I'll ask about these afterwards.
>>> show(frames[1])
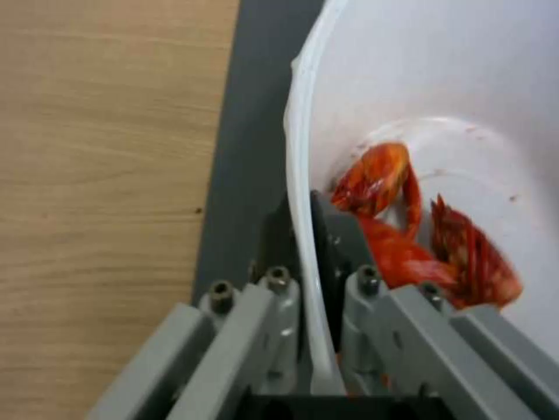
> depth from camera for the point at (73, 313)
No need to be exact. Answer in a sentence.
The scene depth at the point at (73, 313) is 160 mm.
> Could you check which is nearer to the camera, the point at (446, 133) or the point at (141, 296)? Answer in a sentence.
Weighing the point at (446, 133) against the point at (141, 296) for camera distance, the nearer is the point at (141, 296).
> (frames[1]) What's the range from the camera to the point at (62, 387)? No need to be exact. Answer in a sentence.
The distance from the camera to the point at (62, 387) comes out to 147 mm.
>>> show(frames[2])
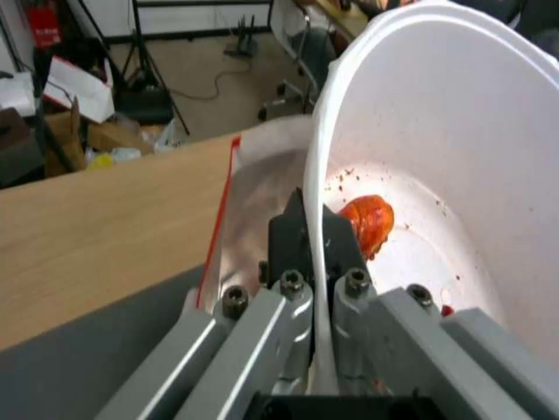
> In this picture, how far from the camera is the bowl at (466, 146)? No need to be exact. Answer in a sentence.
Along the camera's viewing axis, the bowl at (466, 146) is 221 mm out.
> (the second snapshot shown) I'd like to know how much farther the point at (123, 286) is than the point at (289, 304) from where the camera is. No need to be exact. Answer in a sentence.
From the camera, the point at (123, 286) is more distant than the point at (289, 304) by 335 mm.
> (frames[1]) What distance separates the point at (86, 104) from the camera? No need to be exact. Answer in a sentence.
Measured from the camera, the point at (86, 104) is 213 mm away.
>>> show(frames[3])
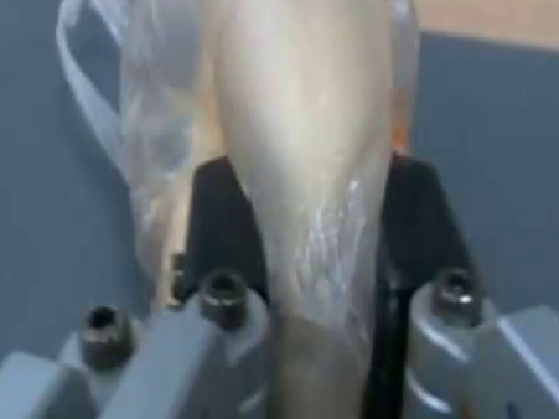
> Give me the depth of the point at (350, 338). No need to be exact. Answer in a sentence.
The point at (350, 338) sits 99 mm from the camera.
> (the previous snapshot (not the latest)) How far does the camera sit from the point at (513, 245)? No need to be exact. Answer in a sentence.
The image puts the point at (513, 245) at a depth of 215 mm.
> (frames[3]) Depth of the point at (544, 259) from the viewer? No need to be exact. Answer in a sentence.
The z-distance from the camera to the point at (544, 259) is 155 mm.
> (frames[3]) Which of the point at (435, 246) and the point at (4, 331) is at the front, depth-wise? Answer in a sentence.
Depth-wise, of the point at (435, 246) and the point at (4, 331), the nearer is the point at (435, 246).
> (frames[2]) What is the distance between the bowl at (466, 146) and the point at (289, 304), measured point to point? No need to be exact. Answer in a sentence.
The real-world distance between the bowl at (466, 146) and the point at (289, 304) is approximately 204 mm.
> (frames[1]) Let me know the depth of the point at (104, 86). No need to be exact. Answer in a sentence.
The distance from the camera to the point at (104, 86) comes out to 220 mm.
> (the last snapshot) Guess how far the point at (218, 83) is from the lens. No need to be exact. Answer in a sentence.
The image puts the point at (218, 83) at a depth of 119 mm.
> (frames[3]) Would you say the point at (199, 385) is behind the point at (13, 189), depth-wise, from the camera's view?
no
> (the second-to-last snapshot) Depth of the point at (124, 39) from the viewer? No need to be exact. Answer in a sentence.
Seen from the camera, the point at (124, 39) lies at a depth of 2295 mm.
